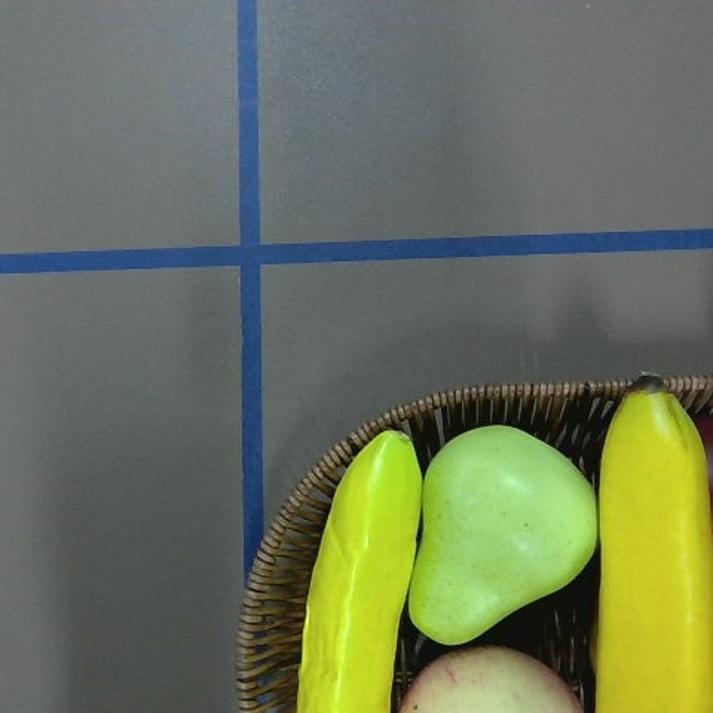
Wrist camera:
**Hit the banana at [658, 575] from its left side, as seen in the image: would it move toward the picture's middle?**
no

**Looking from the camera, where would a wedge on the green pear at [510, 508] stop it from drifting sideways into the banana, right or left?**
right

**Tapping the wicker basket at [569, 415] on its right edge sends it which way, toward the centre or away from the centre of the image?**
toward the centre

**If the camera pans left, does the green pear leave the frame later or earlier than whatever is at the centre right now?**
earlier

